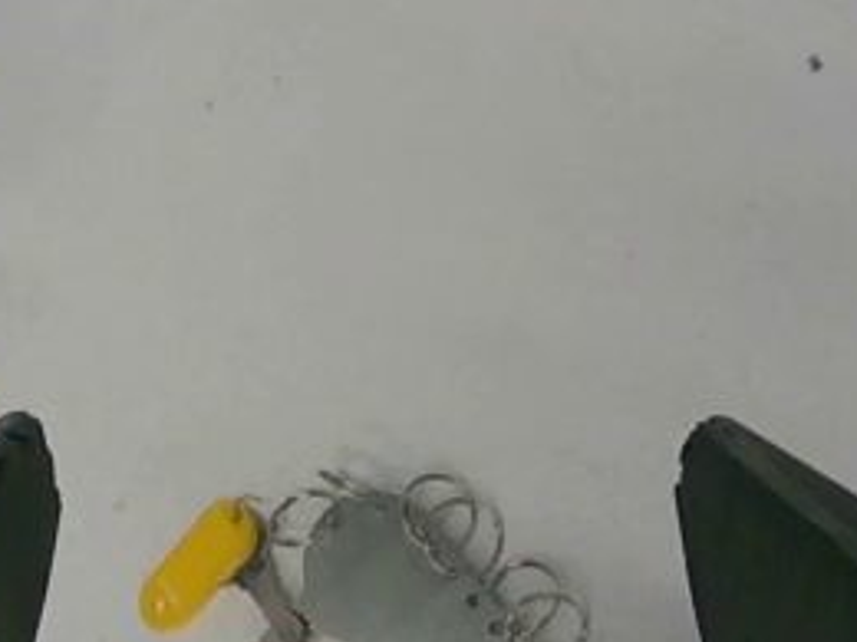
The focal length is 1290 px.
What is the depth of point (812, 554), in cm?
10.8
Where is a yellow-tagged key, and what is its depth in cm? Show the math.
Position in the image: (225, 535)
Edges: (143, 620), (252, 511)
Span in pixels = √((252 − 143)² + (620 − 511)²) = 154 px
Physical span ≈ 5.0 cm
Distance from the camera = focal length × physical span / span in pixels = 1290 × 5.0 / 154 = 41.9 cm
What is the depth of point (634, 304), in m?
0.382
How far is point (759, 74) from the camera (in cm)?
38.8
